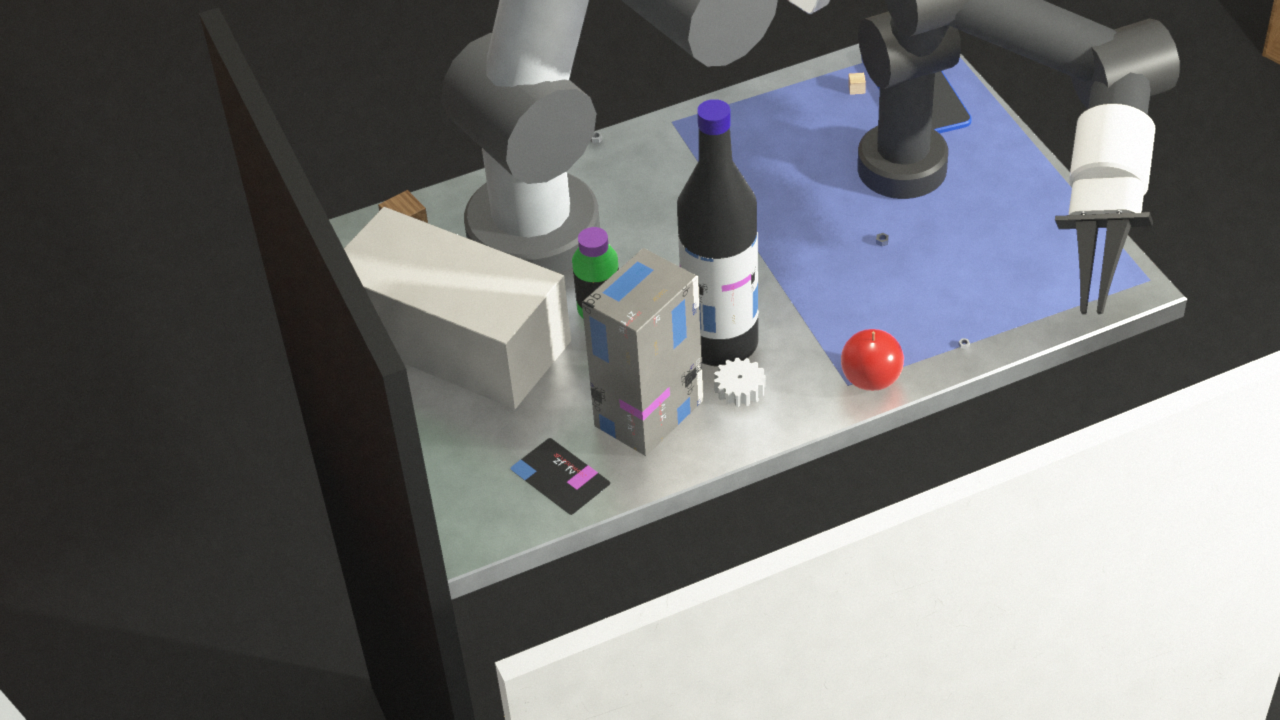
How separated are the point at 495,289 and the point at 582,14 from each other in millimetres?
281

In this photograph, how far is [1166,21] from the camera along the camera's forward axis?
12.359 ft

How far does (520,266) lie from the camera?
80.15 inches

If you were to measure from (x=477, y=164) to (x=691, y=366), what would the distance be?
66.47 inches

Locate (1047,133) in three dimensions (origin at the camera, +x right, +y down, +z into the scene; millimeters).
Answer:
(707, -393, 3572)

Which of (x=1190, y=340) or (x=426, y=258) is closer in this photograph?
(x=426, y=258)

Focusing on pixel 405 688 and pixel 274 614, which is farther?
pixel 274 614

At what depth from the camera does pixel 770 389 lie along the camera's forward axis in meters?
2.035

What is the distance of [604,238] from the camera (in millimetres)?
2051

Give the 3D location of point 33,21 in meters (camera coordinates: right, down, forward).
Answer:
(-1.162, -0.649, 3.942)

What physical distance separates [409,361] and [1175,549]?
769 millimetres

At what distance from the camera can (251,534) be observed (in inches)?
120.06

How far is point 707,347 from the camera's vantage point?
2042mm

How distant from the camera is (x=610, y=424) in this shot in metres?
1.989

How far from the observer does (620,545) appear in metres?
3.000

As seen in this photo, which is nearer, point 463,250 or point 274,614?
point 463,250

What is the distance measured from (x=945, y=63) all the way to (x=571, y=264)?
438mm
